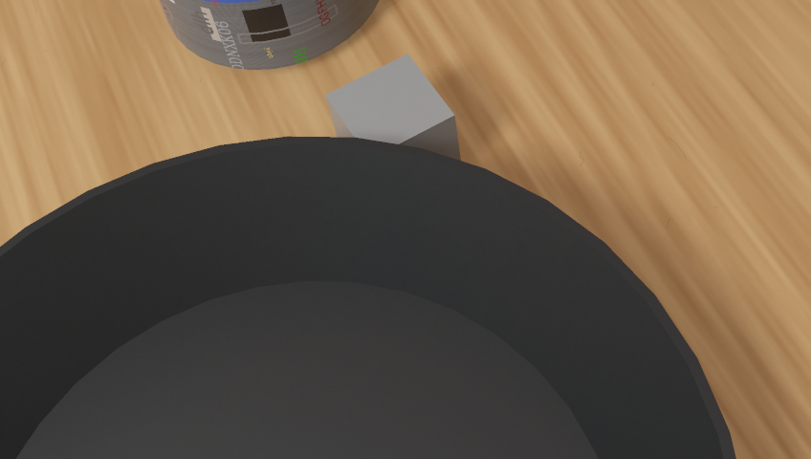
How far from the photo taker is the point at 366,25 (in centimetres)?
43.0

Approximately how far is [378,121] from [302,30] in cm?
5.9

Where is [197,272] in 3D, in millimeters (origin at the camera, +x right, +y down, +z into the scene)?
(-66, 13, 365)

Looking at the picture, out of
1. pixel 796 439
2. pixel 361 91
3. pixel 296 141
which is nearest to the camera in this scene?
pixel 796 439

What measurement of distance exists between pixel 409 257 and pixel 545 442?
7.0 centimetres

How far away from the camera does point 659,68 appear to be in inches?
15.87

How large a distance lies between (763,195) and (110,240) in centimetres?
20.7

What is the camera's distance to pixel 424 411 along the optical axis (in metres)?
0.340

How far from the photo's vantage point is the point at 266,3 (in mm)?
389

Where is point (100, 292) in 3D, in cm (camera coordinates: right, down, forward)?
(-9.4, 1.9, 35.6)

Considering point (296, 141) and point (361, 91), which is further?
point (361, 91)

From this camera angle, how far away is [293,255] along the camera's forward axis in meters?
0.365

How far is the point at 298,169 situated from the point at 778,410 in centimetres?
15.8

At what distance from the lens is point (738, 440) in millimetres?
328

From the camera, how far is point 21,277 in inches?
13.49

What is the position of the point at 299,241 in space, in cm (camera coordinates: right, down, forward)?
(-3.3, 0.4, 36.3)

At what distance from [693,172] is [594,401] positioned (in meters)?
0.095

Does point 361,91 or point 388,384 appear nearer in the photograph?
point 388,384

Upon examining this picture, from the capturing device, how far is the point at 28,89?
433 millimetres

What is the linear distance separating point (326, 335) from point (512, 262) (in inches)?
2.50

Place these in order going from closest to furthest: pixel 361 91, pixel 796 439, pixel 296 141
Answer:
1. pixel 796 439
2. pixel 296 141
3. pixel 361 91

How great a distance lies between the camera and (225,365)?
0.356m

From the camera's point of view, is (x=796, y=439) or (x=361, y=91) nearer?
(x=796, y=439)
